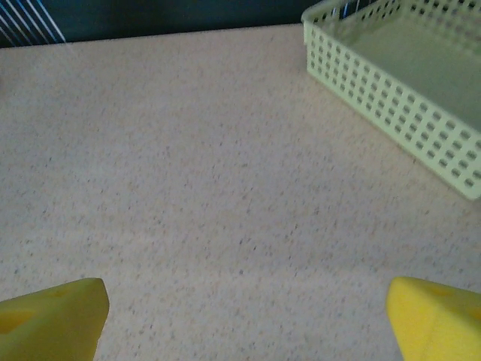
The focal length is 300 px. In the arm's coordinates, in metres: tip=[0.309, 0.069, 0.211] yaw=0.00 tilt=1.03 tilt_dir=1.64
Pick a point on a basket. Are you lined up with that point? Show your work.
Basket: at (391, 98)
Where the gripper would land if lowered vertically: (271, 342)
Gap right in the image ≈ 0.143 m
Gap up in the image ≈ 0.223 m
Image right, in the arm's axes = (cos(yaw), sin(yaw)) = (cos(0.00), sin(0.00)) = (1.000, 0.000)
Image up, in the arm's axes = (-sin(yaw), cos(yaw)) = (0.000, 1.000)
Move = gap right × image right + gap up × image up = 0.143 × (1.000, 0.000) + 0.223 × (0.000, 1.000) = (0.143, 0.223) m
Target = tip + move = (0.309, 0.069) + (0.143, 0.223) = (0.452, 0.292) m
Length of the move = √(0.143² + 0.223²) = 0.265 m
Lined up (within 0.02 m)? 0.265 ≥ 0.02, so no
